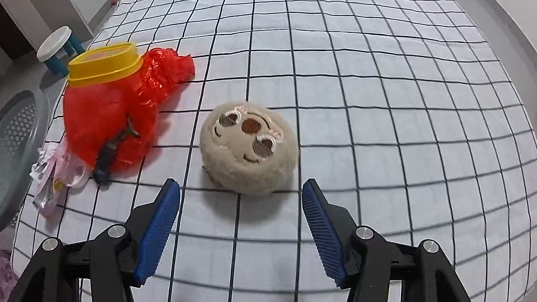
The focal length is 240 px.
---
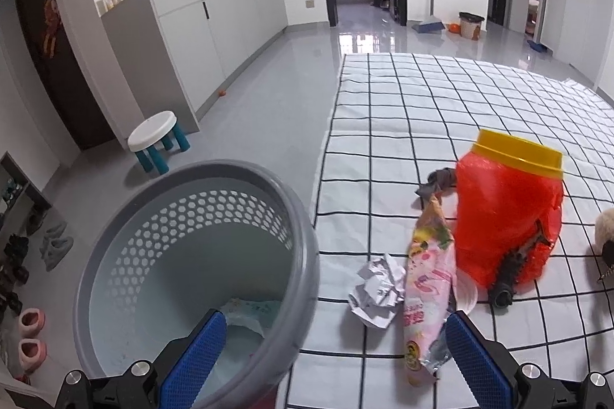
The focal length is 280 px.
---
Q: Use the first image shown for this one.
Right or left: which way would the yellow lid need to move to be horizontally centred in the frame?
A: right
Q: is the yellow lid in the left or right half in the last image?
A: right
